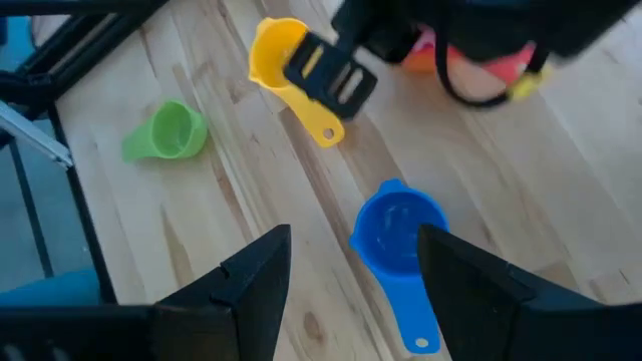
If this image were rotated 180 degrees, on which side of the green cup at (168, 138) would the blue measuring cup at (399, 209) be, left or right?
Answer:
Left
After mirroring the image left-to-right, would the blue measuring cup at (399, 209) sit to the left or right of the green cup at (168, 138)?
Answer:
Left
